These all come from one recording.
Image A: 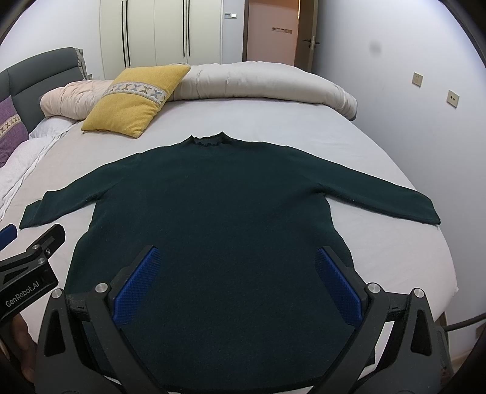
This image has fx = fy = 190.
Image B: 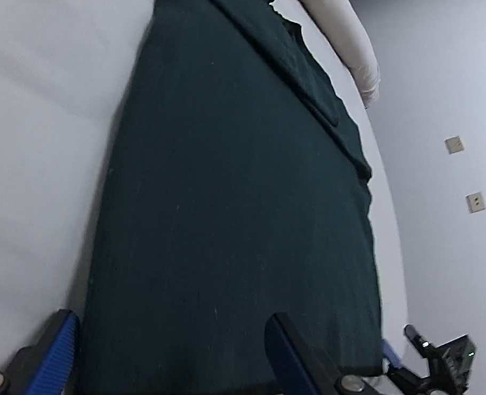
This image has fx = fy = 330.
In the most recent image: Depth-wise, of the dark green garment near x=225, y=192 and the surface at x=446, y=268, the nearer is the dark green garment near x=225, y=192.
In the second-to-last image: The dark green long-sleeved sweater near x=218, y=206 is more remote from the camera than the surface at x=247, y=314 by 13 cm.
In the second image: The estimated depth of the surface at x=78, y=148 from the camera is 12 cm.
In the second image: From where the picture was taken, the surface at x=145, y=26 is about 19 cm away.
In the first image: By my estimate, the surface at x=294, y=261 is 25 cm from the camera.
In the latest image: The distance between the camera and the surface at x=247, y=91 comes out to 28 cm.
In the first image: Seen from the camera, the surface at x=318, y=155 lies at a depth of 50 cm.
